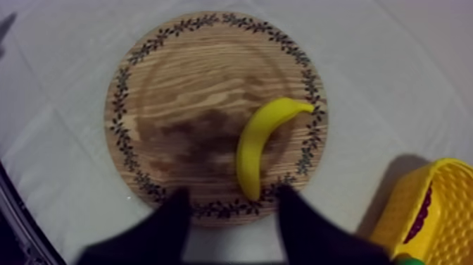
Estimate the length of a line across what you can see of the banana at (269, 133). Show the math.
Actual size ~ 12.2 cm
Edge pixels: (239, 183), (290, 99)
Size in pixels = sqrt((290 - 239)**2 + (183 - 99)**2) = 98 px
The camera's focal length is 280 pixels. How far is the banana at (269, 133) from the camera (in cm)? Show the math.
Distance = focal length * actual size / size in pixels = 280 * 12.2 / 98 = 34.9 cm
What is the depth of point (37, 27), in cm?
35.4
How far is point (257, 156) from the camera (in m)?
0.318
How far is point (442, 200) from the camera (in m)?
0.361
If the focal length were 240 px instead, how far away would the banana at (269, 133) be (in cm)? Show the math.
Distance = focal length * actual size / size in pixels = 240 * 12.2 / 98 = 29.9 cm
